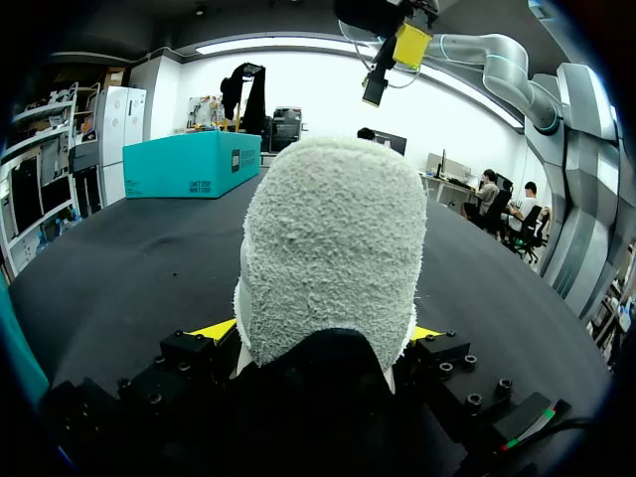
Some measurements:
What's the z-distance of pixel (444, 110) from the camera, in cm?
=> 254.7 centimeters
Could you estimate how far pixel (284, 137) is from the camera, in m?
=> 2.429 meters
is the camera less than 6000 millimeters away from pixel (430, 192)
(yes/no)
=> yes
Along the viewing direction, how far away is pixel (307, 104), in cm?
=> 256.4 centimeters
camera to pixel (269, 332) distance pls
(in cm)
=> 6.3 centimeters
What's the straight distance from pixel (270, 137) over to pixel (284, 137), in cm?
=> 18.0 centimeters
